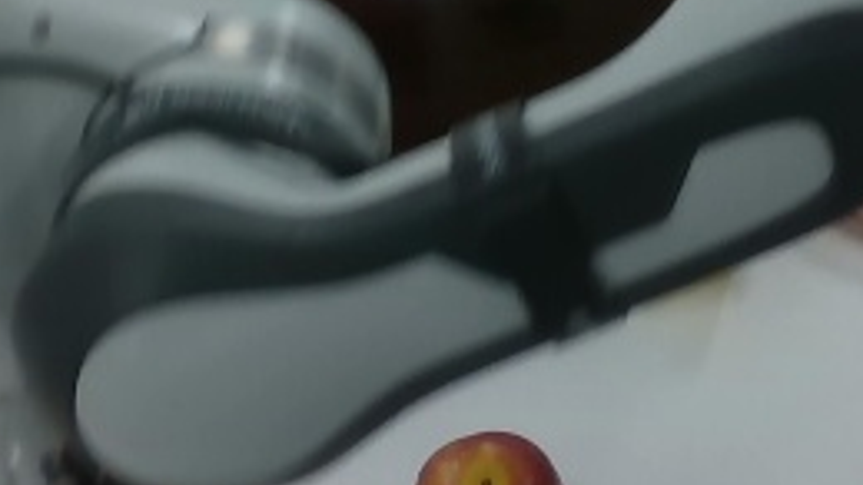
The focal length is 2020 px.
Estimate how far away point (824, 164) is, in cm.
51.1
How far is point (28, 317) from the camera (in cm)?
54.4
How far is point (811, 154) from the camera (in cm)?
50.9
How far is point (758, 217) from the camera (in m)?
0.517
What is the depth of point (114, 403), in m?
0.527
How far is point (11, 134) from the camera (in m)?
0.604
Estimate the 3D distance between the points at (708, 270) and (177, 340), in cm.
13.9
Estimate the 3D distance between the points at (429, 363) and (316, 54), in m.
0.115
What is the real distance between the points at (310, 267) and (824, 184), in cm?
13.2
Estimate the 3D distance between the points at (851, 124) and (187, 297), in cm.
17.3
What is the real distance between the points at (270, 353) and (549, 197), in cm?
8.2
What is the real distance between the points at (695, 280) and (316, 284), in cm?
9.9
